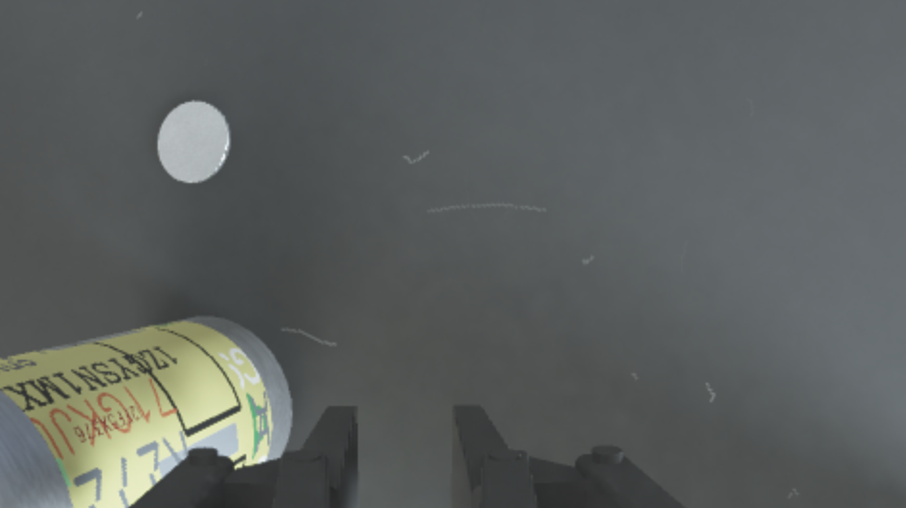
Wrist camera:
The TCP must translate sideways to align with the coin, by 2.5 inches to the left.
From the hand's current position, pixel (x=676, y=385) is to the right.
